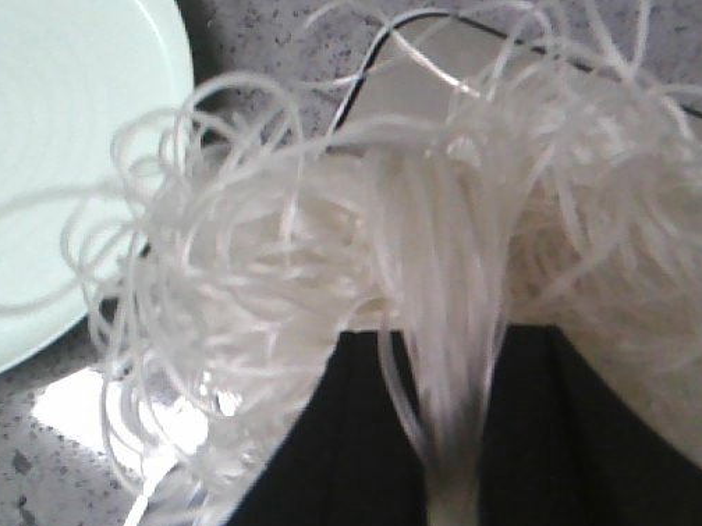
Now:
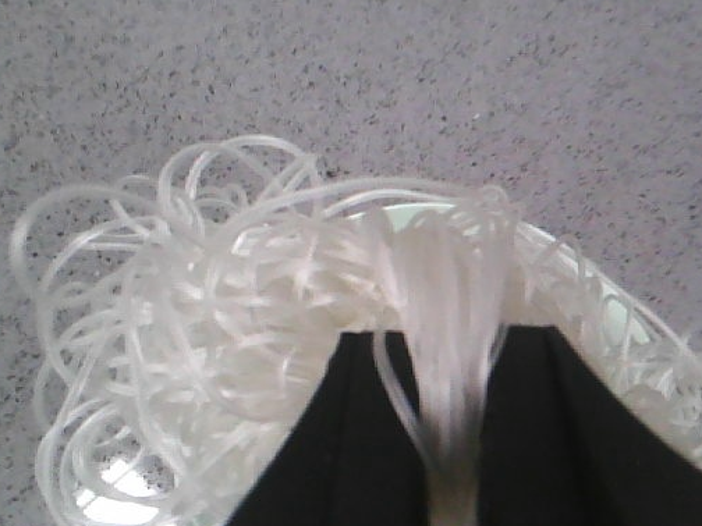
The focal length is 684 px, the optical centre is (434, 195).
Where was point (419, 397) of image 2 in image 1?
moved
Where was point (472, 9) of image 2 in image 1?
out of view
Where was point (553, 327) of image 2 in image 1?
on the gripper
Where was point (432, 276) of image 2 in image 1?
moved
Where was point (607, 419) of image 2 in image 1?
on the gripper
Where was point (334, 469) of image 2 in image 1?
on the gripper
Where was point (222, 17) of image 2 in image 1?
out of view
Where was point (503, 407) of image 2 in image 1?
on the gripper
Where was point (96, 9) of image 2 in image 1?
out of view
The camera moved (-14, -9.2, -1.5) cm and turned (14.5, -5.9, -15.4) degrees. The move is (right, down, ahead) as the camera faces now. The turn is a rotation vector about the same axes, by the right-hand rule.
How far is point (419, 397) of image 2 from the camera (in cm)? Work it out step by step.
In image 1: it moved, so can't triangulate
Depth by eye ≈ 9.6 cm
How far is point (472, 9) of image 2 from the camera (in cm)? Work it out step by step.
In image 1: out of view, so can't triangulate
Depth by eye ≈ 39.3 cm
